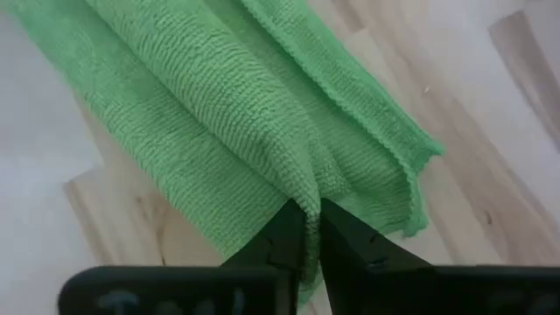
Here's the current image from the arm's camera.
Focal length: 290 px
(1) What would it take, sideways and vertically, for the arm to point at the green towel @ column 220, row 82?
a. left 3.3 cm, up 4.5 cm
b. left 3.3 cm, down 4.5 cm
c. right 3.3 cm, up 4.5 cm
d. right 3.3 cm, down 4.5 cm
Solution: a.
(2) How far forward must the end effector still travel before its fingertips draw even with the green towel in cm?
Solution: 1.5 cm.
